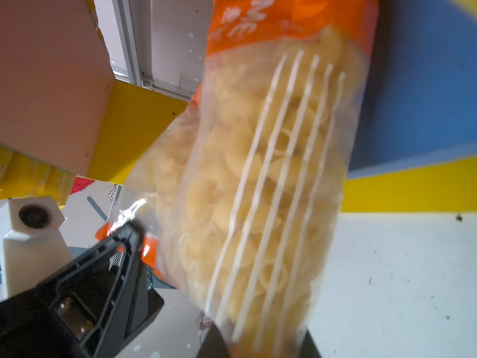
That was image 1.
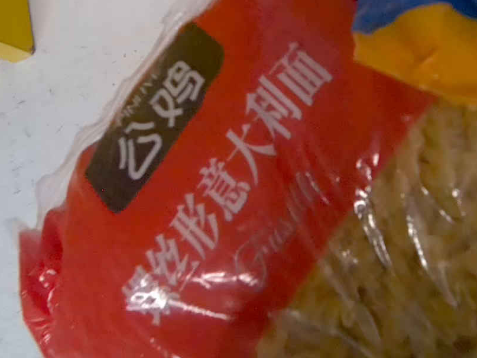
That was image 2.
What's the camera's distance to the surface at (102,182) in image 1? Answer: That's 65.3 centimetres.
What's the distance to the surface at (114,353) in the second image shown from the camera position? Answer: The surface at (114,353) in the second image shown sits about 11.3 centimetres away.
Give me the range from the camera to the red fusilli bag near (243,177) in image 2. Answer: 9.6 centimetres or so.
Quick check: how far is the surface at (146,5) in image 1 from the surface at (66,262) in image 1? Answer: Roughly 51.8 centimetres.
